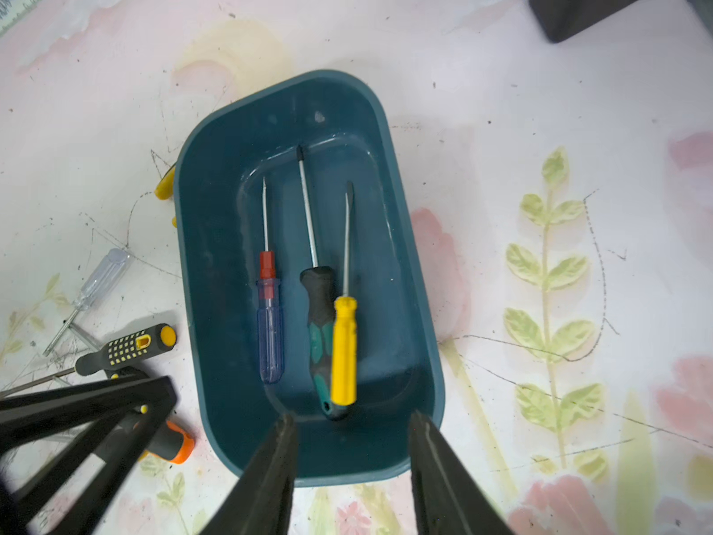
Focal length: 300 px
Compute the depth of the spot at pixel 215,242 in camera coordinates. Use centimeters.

25.1 cm

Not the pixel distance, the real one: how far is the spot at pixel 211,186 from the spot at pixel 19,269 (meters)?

0.296 m

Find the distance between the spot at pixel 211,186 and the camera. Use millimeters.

254 mm

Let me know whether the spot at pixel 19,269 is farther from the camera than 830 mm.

no

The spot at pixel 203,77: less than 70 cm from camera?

yes

